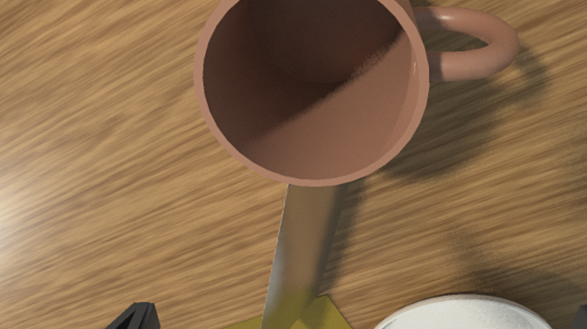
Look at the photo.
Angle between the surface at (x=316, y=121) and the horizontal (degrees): 90
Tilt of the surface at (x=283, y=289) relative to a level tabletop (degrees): 63
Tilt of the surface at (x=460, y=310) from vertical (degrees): 90
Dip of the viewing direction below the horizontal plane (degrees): 57
